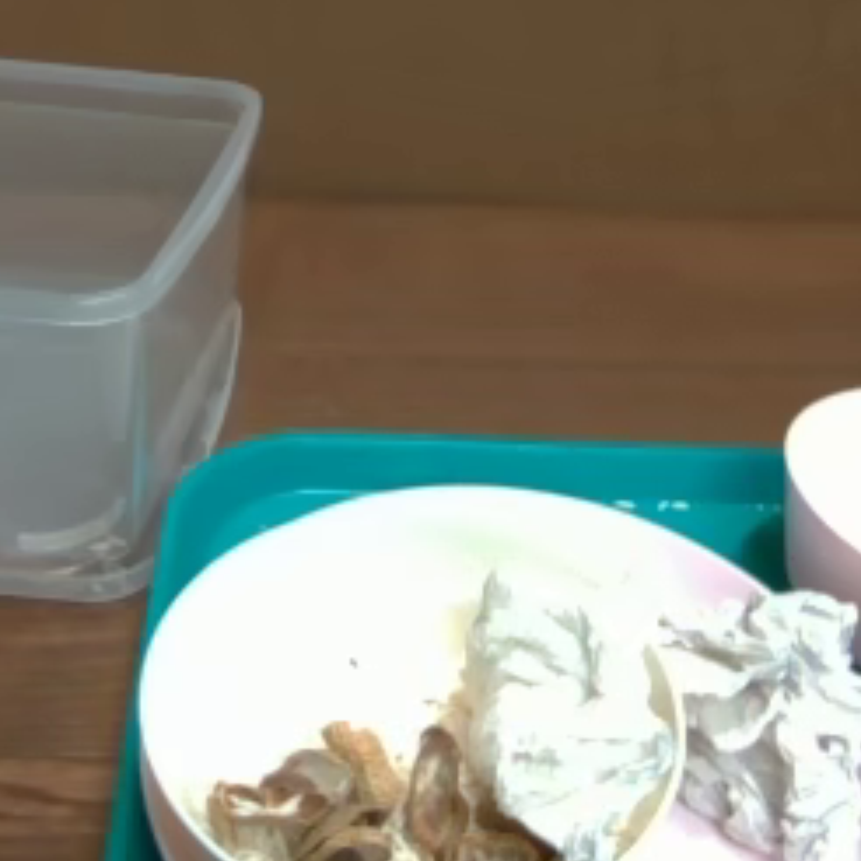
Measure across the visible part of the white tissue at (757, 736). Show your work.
True size ≈ 6.7 cm
Edges: (708, 815), (843, 602)
Size in the image = √((843 − 708)² + (815 − 602)²) = 252 px
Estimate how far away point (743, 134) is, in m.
0.60
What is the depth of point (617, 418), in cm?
44.5
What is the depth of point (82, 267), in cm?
48.8
